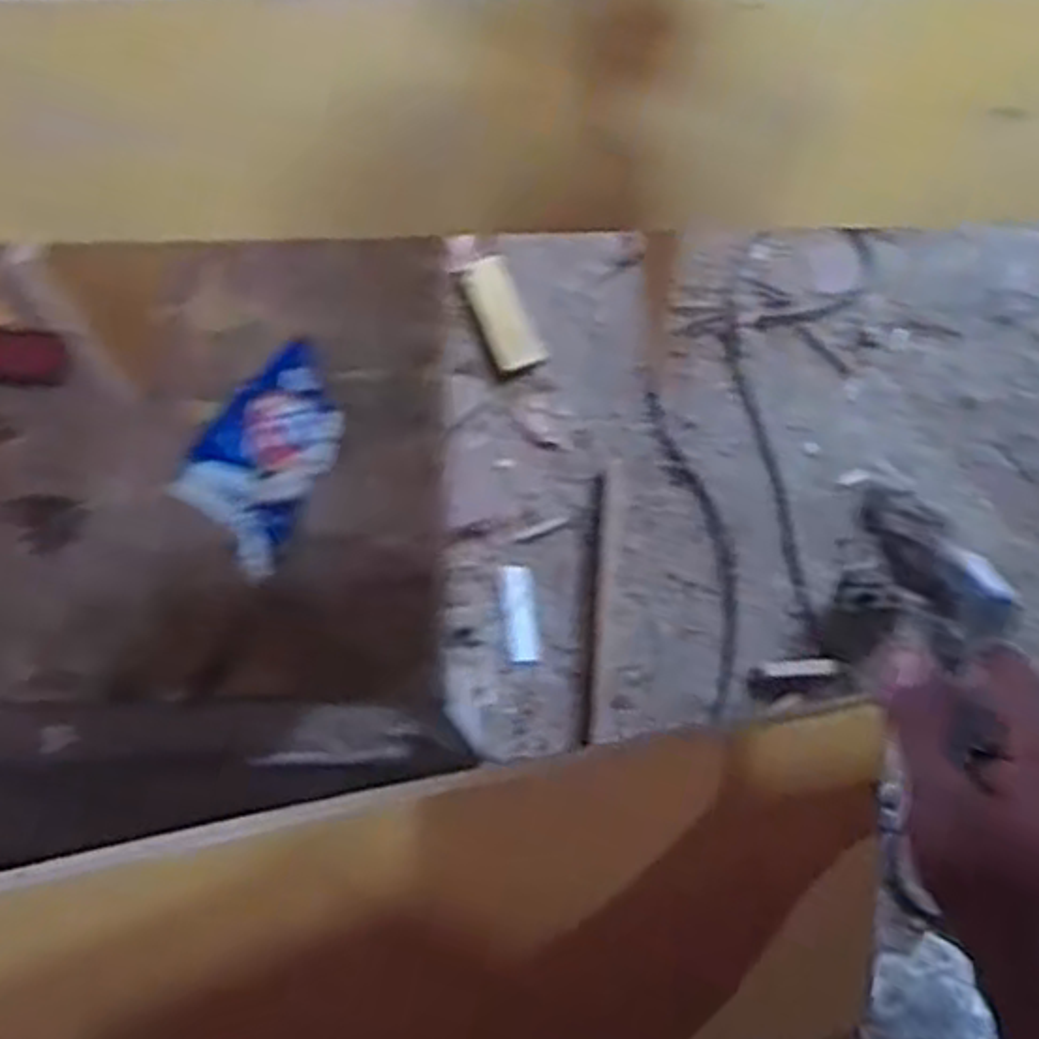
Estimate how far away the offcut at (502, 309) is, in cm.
183.7
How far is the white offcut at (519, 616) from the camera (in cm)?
165.9
